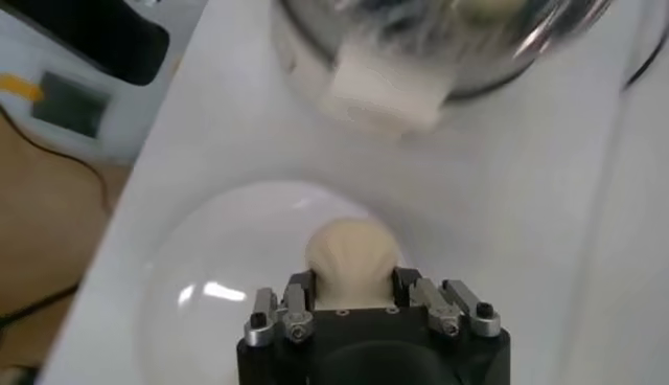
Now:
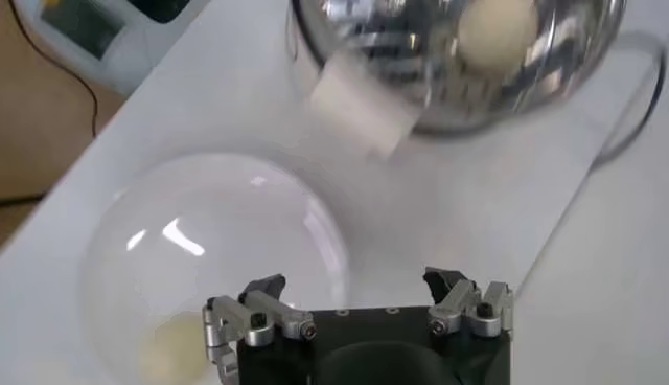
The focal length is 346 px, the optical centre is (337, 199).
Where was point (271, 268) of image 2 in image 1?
hidden
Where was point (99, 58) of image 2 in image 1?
[94, 136]
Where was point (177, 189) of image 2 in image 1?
[212, 238]
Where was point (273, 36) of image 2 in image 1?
[265, 53]
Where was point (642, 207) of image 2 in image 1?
out of view
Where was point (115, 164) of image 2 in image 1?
[142, 230]
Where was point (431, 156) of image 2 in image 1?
[460, 129]
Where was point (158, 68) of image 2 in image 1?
[159, 120]
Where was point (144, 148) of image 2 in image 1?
[167, 205]
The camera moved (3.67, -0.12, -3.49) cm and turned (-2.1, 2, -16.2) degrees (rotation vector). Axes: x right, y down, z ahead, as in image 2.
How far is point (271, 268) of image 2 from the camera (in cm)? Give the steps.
Match in image 1: hidden, so can't triangulate
Depth ≈ 45.0 cm
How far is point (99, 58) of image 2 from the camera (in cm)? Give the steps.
Match in image 1: (94, 136)
Lens distortion: small
With the camera's turn undone = (94, 136) rotated by (2.1, -2, 16.2) degrees = (103, 52)
Shift in y = 52 - 58 = -6 px, too small to triangulate
Depth ≈ 85.0 cm
